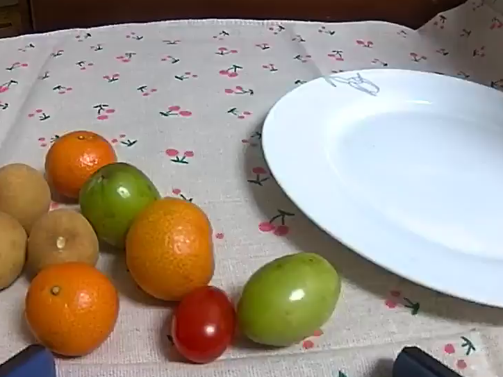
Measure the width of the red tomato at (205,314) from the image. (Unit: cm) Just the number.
1.9
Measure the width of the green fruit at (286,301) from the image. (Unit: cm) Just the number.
3.4
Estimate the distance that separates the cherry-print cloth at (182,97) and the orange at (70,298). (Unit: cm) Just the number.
18.3
